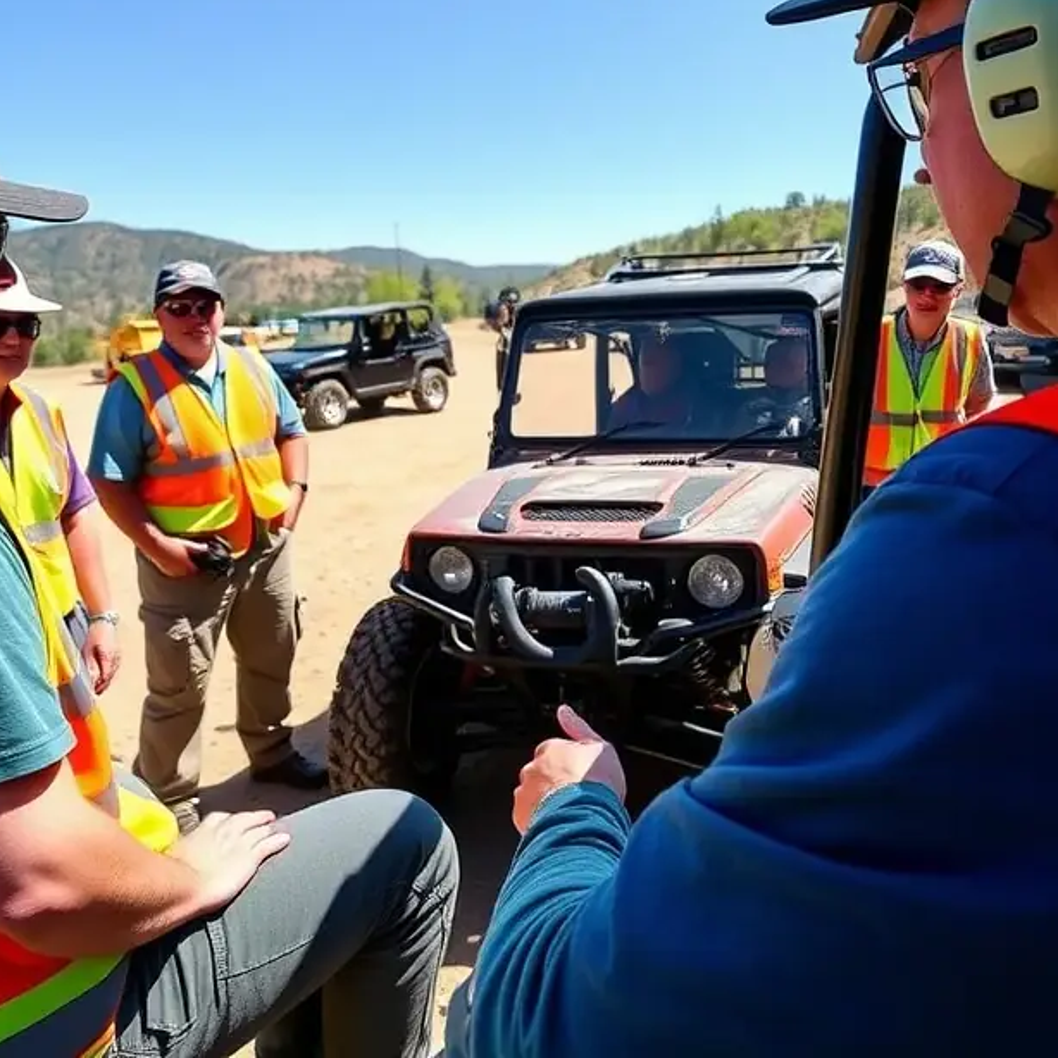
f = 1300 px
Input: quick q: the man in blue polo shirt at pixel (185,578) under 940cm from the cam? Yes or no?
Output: Yes
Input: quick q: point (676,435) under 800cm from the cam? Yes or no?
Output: Yes
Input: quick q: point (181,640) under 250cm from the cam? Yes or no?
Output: No
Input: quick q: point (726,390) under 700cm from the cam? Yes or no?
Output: Yes
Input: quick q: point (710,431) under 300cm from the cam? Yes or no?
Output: No
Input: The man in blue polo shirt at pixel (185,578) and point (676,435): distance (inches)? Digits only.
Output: 63.9
